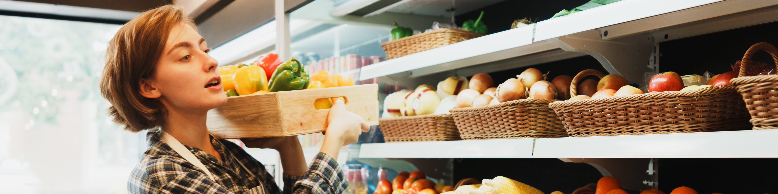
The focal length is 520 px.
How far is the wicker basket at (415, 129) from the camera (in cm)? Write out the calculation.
Endpoints: (380, 128), (456, 126)
Physical size: about 30.1 cm
Size in the image = sqrt((456 - 380)^2 + (128 - 126)^2) = 76 px
Distance from the camera = focal length * physical size / size in the image = 520 * 30.1 / 76 = 205.9 cm
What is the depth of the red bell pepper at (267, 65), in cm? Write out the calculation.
Endpoints: (282, 60), (266, 77)
Physical size: about 6.7 cm
Size in the image = sqrt((282 - 266)^2 + (77 - 60)^2) = 23 px
Distance from the camera = focal length * physical size / size in the image = 520 * 6.7 / 23 = 151.5 cm
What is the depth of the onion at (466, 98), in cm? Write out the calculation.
Endpoints: (458, 94), (480, 94)
Physical size: about 8.2 cm
Size in the image = 480 - 458 = 22 px
Distance from the camera = focal length * physical size / size in the image = 520 * 8.2 / 22 = 193.8 cm
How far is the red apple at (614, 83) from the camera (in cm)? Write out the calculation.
Endpoints: (597, 85), (628, 83)
Physical size: about 9.2 cm
Size in the image = sqrt((628 - 597)^2 + (85 - 83)^2) = 31 px
Distance from the camera = focal length * physical size / size in the image = 520 * 9.2 / 31 = 154.3 cm
